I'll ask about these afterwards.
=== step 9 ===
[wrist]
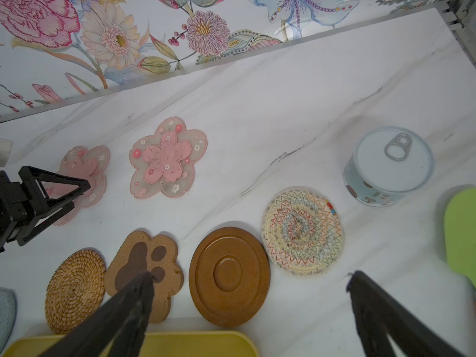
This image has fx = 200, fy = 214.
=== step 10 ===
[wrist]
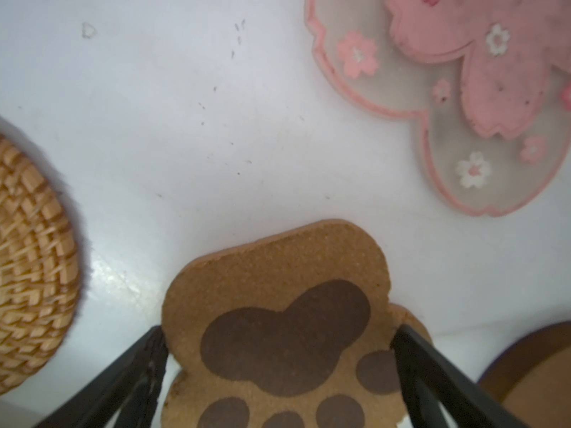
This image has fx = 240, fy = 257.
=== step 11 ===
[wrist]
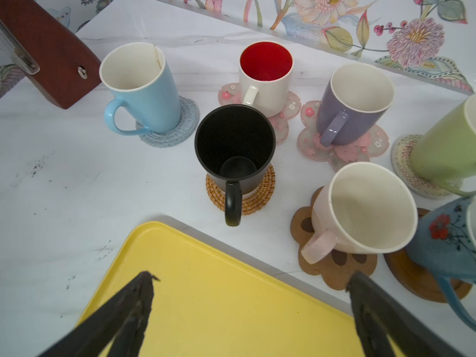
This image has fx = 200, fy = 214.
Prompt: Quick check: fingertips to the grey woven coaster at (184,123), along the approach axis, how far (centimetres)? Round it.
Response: 29

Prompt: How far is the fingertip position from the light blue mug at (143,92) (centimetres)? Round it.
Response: 25

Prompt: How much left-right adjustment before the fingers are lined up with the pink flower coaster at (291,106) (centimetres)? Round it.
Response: 8 to the right

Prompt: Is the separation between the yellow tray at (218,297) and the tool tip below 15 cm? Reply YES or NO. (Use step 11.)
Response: NO.

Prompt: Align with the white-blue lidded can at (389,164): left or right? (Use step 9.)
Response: right

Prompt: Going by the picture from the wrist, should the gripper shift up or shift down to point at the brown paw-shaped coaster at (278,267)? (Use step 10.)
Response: up

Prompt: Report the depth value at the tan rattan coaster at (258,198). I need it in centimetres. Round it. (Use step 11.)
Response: 30

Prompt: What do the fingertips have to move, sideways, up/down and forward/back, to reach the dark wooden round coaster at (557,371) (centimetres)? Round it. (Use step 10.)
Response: 12 to the right, 2 down and 0 forward

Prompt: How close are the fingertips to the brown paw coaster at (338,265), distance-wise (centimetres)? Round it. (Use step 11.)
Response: 22

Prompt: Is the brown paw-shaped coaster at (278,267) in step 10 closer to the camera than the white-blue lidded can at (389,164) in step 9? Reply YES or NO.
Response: YES.

